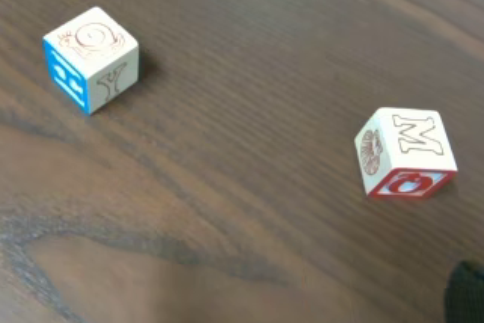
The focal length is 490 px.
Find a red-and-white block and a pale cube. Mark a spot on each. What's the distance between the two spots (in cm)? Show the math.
Red-and-white block: at (407, 163), depth ≈ 20.1 cm
Pale cube: at (89, 47), depth ≈ 21.0 cm
Gap across the image ≈ 14.2 cm
Depth gap = 21.0 − 20.1 = 0.9 cm
Total distance = √(gap across the image² + depth gap²) = √(14.2² + 0.9²) = 14.2 cm
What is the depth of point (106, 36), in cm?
21.4
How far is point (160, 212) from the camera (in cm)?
20.6
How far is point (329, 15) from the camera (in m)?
0.285
